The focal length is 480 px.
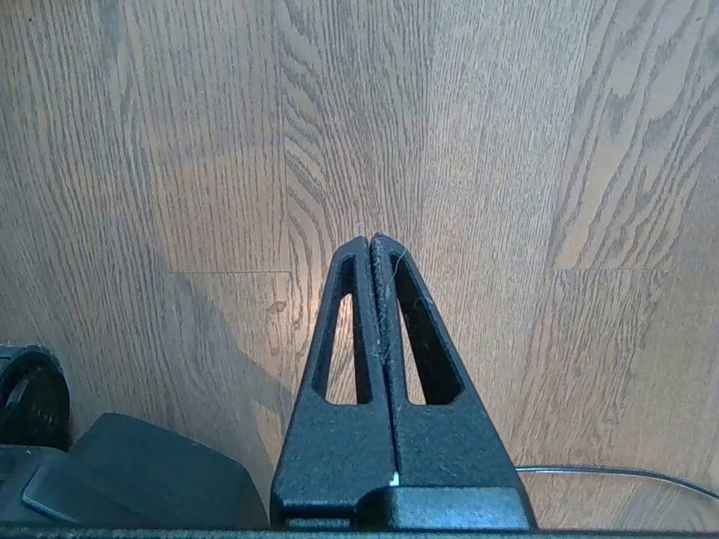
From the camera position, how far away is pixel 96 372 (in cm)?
50.6

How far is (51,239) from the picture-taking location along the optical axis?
1.457 feet

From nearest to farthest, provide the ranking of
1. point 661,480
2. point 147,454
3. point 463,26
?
point 463,26
point 147,454
point 661,480

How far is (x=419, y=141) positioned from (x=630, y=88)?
17.7cm

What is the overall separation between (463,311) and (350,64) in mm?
254

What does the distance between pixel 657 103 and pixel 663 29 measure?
0.056 metres

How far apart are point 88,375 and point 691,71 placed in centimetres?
63.9

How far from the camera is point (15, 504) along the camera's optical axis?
11.48 inches

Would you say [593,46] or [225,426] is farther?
[225,426]

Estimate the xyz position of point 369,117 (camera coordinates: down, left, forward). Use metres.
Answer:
(-0.129, -0.008, 0.411)

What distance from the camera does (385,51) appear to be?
1.283 feet

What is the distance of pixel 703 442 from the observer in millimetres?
576

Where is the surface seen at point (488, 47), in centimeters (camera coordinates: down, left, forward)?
(-17.7, -10.2, 39.3)

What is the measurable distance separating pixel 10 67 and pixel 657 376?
685 mm

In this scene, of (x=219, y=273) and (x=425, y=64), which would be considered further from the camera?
(x=219, y=273)

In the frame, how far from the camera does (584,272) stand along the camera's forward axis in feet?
1.562

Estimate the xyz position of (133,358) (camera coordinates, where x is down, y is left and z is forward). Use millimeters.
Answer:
(95, 242, 500)

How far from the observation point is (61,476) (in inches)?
12.63

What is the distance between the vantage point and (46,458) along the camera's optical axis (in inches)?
12.85

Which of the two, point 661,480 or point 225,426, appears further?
point 661,480

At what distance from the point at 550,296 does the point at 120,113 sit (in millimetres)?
431

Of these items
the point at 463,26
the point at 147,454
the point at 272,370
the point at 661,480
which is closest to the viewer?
the point at 463,26

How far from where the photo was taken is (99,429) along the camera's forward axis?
45.1 centimetres
